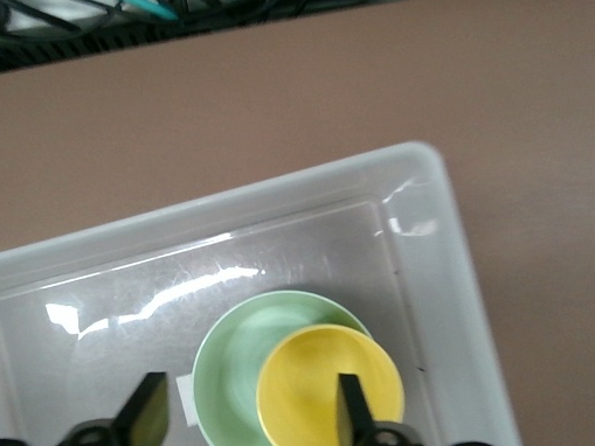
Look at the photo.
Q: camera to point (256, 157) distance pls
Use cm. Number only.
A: 33.4
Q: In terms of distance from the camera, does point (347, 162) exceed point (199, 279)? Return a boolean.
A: False
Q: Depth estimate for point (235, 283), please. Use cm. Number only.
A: 32.4
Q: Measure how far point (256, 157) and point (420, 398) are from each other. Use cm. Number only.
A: 21.1
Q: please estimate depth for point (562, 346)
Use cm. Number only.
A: 32.9
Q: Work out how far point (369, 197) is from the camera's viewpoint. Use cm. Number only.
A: 32.9
